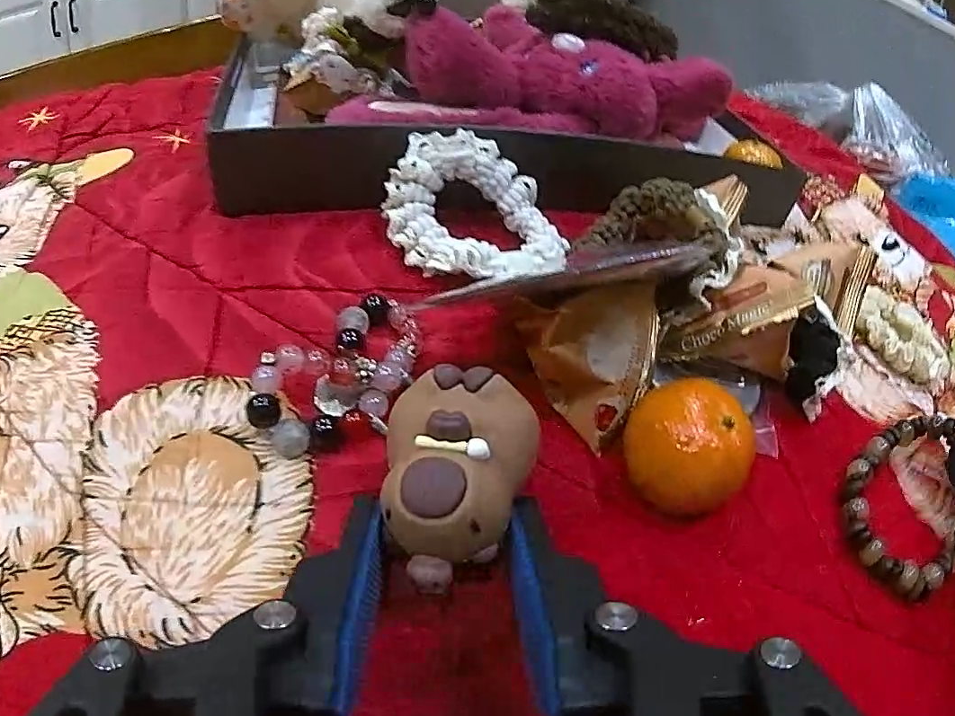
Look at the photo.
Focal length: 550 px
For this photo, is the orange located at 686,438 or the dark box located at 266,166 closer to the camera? The orange.
